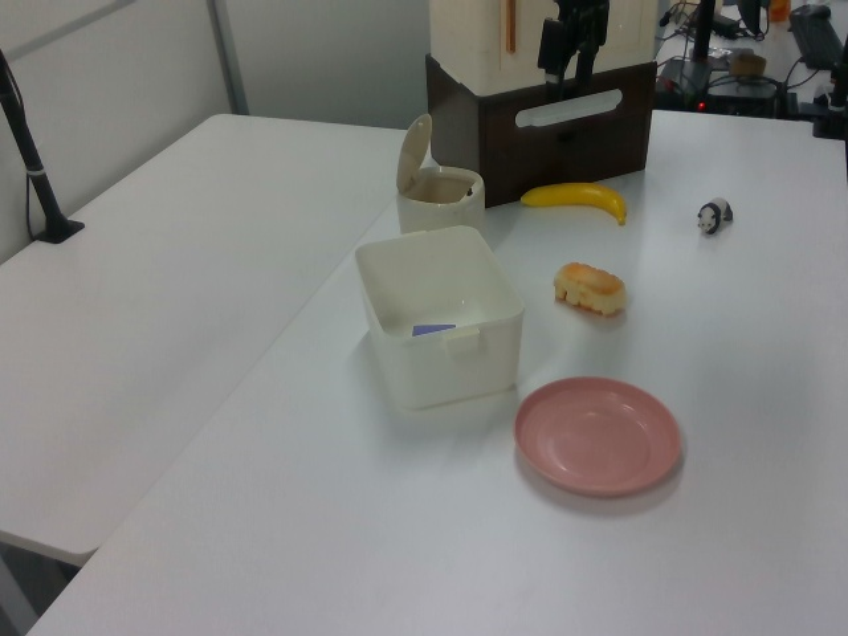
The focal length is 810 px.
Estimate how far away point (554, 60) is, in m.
1.001
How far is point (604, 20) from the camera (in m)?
1.079
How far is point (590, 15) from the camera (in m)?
1.038
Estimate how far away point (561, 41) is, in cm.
99.2
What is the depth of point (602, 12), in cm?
107.1
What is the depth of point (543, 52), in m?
1.007
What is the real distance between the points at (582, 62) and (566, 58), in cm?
9.4
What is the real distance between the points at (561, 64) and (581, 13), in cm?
6.6
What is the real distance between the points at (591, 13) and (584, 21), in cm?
1.9
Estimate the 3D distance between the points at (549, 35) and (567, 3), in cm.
4.5
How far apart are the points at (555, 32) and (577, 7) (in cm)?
4.2
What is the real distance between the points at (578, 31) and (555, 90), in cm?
7.6
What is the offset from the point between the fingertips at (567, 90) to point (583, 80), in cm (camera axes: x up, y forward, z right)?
2.2, 2.7, 2.7
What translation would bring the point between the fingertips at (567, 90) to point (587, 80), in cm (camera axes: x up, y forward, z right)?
2.1, 2.4, 3.2
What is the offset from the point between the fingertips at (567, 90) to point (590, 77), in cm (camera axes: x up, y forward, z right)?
2.4, 2.0, 3.4
